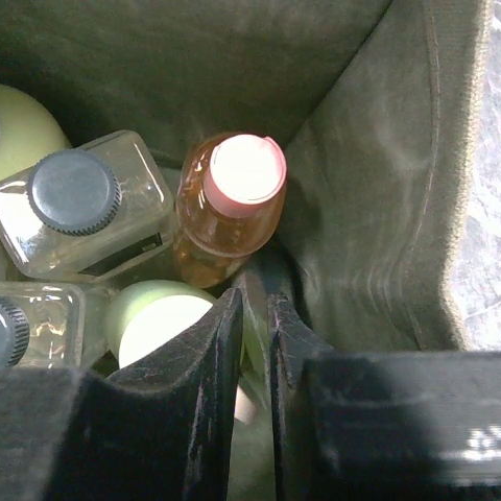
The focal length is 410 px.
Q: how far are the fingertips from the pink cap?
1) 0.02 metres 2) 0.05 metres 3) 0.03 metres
2
